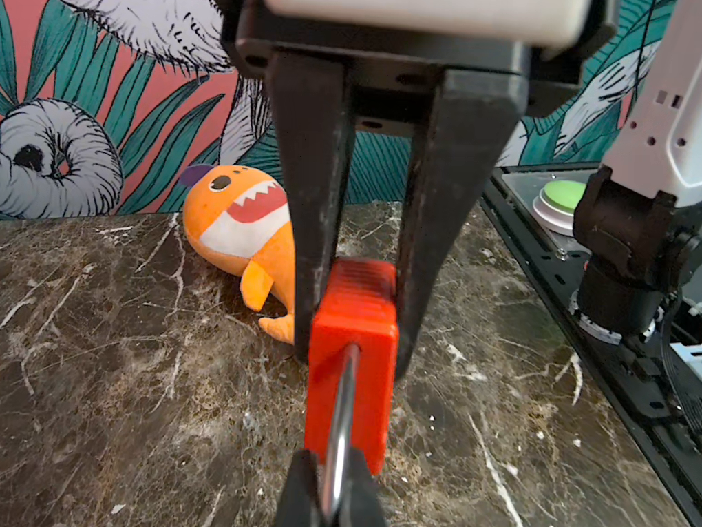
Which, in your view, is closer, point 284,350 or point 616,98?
point 284,350

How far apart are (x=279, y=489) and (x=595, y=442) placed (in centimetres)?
24.1

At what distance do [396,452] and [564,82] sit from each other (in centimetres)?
30.3

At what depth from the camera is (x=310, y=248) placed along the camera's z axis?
11.8 cm

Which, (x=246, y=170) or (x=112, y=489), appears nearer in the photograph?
(x=112, y=489)

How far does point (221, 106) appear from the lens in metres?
0.601

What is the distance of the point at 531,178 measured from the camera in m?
0.684

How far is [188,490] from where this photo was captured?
13.38 inches

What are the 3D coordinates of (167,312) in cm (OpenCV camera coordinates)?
(-18.7, 4.4, 46.7)

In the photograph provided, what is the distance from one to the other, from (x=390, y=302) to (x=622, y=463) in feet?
1.104

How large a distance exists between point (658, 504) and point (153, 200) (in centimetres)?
64.4

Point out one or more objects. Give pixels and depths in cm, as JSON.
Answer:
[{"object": "red lock", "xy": [375, 381], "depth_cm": 11.3}, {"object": "orange toy shark", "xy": [246, 238], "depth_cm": 45.6}]

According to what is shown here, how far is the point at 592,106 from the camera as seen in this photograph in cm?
69.6

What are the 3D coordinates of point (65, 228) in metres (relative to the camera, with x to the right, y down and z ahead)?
(-0.365, -0.043, 0.569)

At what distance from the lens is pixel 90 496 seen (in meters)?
0.333

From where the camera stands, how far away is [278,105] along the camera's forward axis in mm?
106

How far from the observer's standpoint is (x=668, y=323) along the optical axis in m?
0.443

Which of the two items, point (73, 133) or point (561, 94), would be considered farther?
point (73, 133)
